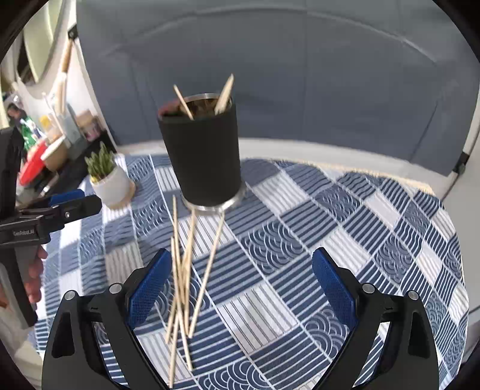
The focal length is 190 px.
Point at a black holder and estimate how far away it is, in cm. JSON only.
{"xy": [202, 146], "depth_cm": 21.0}
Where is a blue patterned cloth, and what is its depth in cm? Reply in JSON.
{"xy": [269, 329], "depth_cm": 17.5}
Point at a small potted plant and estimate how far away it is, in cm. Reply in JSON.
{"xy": [114, 187], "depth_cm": 28.6}
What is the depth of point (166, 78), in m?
0.324
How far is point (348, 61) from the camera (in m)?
0.227
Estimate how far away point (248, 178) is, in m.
0.342
